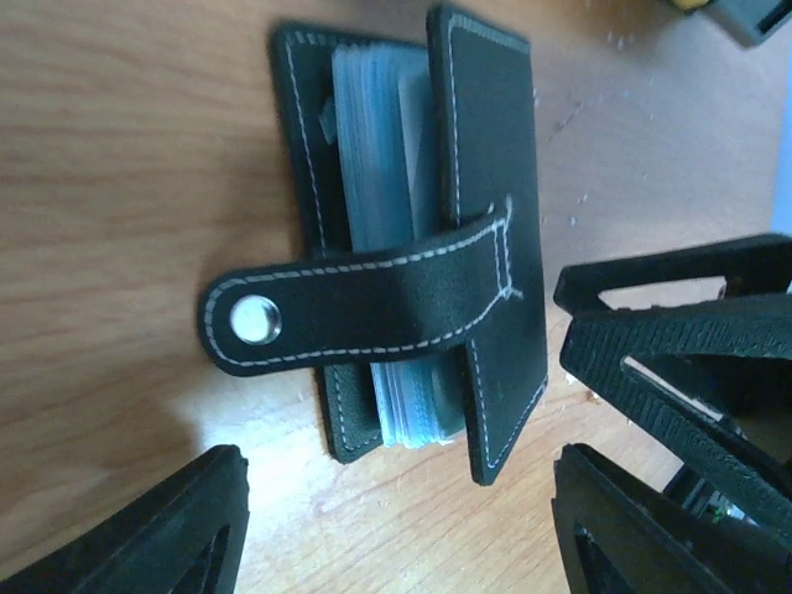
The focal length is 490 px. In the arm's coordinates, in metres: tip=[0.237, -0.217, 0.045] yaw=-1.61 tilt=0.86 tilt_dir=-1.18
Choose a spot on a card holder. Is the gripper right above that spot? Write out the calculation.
Card holder: at (460, 291)
Spot straight below the gripper: (301, 432)
Error right in the picture ≈ 0.015 m
Error up in the picture ≈ 0.036 m
Picture right, in the arm's axes = (cos(yaw), sin(yaw)) = (cos(-1.61), sin(-1.61)) = (-0.039, -0.999)
Picture up, in the arm's axes = (-sin(yaw), cos(yaw)) = (0.999, -0.039)
Move = error right × picture right + error up × picture up = 0.015 × (-0.039, -0.999) + 0.036 × (0.999, -0.039) = (0.035, -0.016) m
Target = tip + move = (0.237, -0.217) + (0.035, -0.016) = (0.272, -0.233) m
Distance to move = √(0.035² + (-0.016)²) = 0.038 m
Lined up (within 0.02 m)? 0.038 ≥ 0.02, so no
